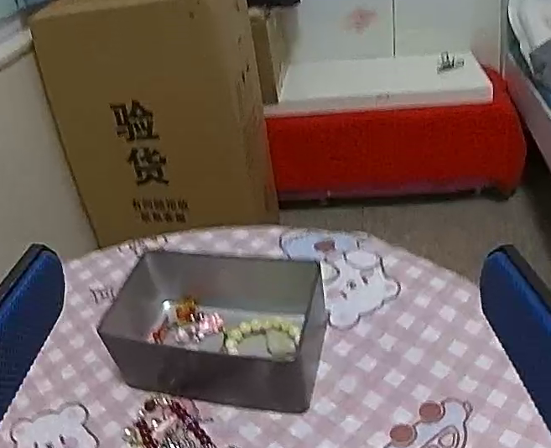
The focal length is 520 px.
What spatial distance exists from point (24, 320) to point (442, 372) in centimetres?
32.3

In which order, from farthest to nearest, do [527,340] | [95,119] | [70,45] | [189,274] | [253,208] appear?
[253,208] → [95,119] → [70,45] → [189,274] → [527,340]

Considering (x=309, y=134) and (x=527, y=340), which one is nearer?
(x=527, y=340)

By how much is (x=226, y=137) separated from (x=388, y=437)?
0.885 meters

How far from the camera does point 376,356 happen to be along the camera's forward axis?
0.376 m

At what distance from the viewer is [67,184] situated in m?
1.235

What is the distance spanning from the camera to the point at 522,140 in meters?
1.400

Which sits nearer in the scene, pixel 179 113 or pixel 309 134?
pixel 179 113

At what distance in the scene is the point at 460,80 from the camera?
1411mm

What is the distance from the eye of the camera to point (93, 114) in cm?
111.4

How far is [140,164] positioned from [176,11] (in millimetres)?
391

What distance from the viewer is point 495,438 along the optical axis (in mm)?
304

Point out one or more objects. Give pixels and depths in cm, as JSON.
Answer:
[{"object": "tin", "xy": [218, 364], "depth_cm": 32.7}]

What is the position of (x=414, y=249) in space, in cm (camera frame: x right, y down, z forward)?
(39.8, 8.3, 146.8)

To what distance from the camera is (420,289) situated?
41.4 centimetres

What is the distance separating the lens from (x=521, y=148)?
55.74 inches

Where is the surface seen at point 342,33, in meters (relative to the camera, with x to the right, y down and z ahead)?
(0.224, -0.619, 1.619)

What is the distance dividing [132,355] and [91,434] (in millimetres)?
76
